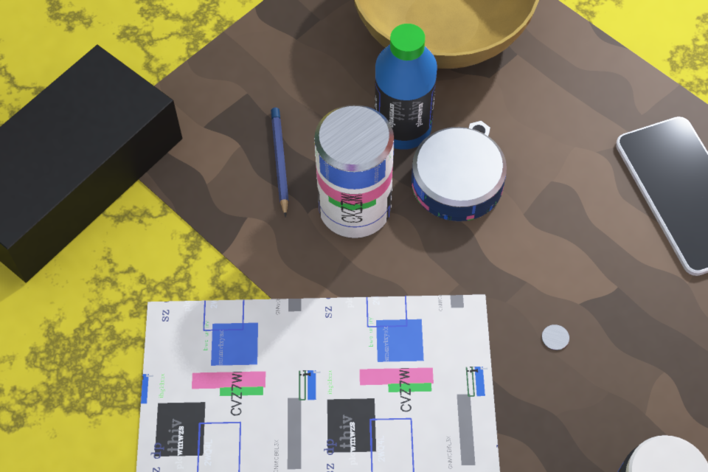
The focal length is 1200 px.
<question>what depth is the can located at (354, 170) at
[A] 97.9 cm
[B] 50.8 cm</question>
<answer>[A]</answer>
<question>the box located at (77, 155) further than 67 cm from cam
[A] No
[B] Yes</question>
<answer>[B]</answer>
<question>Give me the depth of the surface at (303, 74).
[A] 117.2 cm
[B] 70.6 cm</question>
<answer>[A]</answer>
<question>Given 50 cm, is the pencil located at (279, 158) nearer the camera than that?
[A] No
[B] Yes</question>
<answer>[A]</answer>
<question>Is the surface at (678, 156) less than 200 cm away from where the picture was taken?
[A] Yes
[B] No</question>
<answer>[A]</answer>
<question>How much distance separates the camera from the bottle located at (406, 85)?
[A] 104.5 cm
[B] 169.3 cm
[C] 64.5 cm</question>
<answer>[A]</answer>
